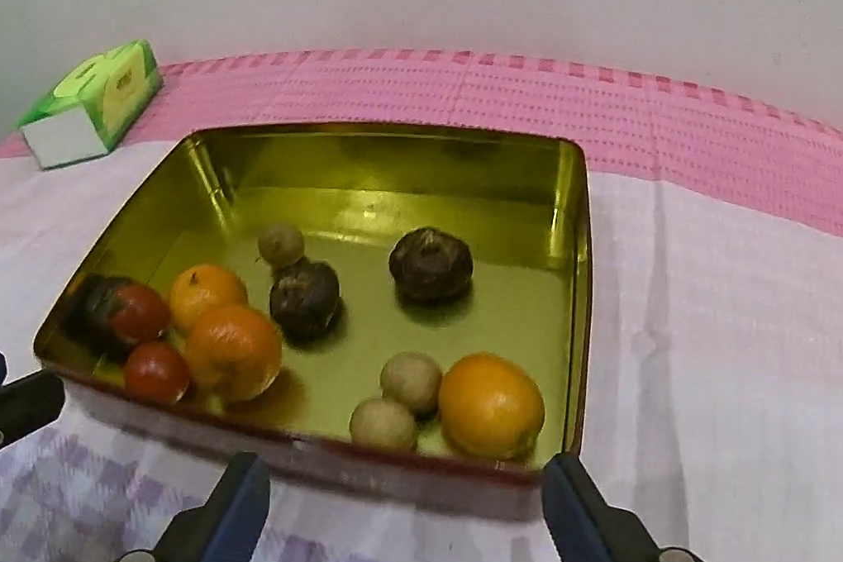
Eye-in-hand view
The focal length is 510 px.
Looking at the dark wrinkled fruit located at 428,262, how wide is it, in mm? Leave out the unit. 39
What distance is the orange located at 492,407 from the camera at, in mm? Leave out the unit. 174
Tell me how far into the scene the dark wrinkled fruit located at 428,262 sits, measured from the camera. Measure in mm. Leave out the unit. 232
